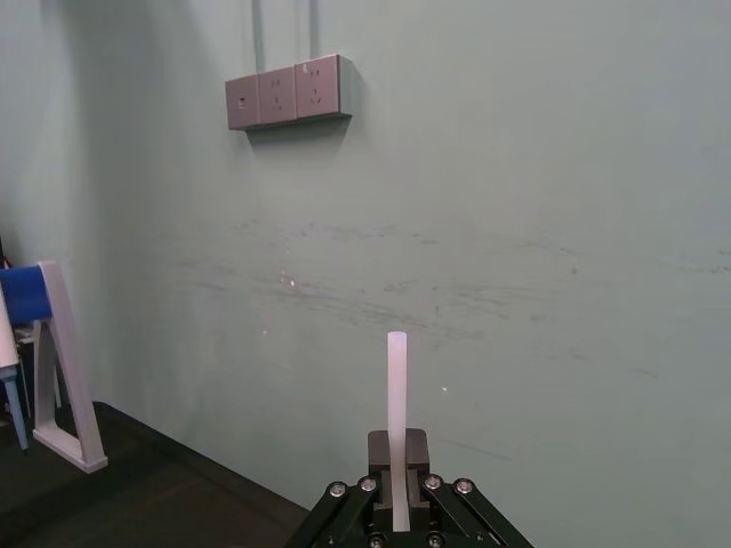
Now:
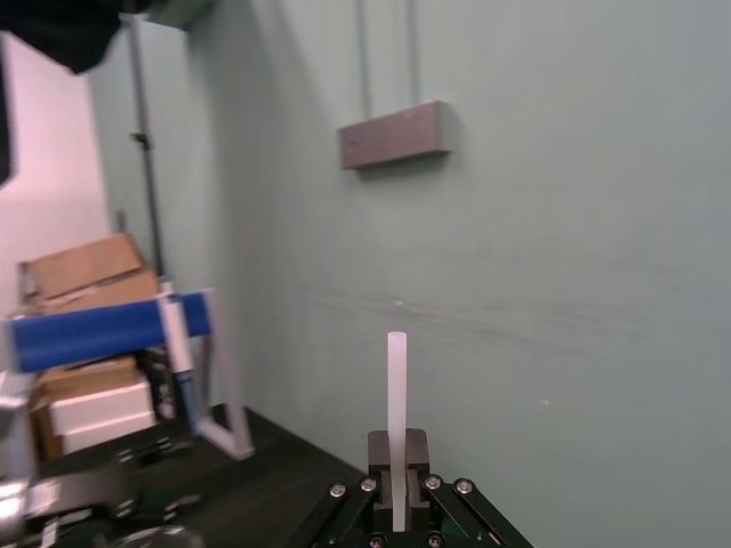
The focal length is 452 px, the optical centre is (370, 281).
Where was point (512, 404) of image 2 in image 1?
[410, 392]
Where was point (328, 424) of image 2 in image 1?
[212, 417]
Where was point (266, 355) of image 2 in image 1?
[140, 341]
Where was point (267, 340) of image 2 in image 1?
[142, 324]
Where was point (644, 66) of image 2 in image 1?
[557, 36]
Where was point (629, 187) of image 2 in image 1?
[537, 165]
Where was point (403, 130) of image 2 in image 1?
[300, 87]
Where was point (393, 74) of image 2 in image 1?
[290, 22]
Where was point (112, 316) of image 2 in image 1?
out of view
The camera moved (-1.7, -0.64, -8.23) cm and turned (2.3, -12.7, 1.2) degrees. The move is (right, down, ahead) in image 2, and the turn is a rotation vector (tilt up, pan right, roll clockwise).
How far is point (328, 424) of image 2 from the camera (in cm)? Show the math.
Same point in image 1: (212, 417)
Lens distortion: small
Without the rotation = (212, 417) rotated by (-2.3, 12.7, -1.2) degrees = (320, 432)
Disparity in x = 320 − 328 = -8 px, too small to triangulate
Estimated depth ≈ 120.5 cm
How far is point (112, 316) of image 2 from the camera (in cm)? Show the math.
Same point in image 1: out of view, so can't triangulate
Estimated depth ≈ 63.1 cm
